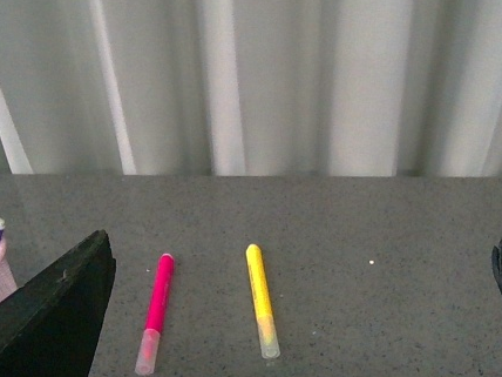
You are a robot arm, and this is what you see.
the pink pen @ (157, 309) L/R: left
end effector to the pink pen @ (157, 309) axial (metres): 0.221
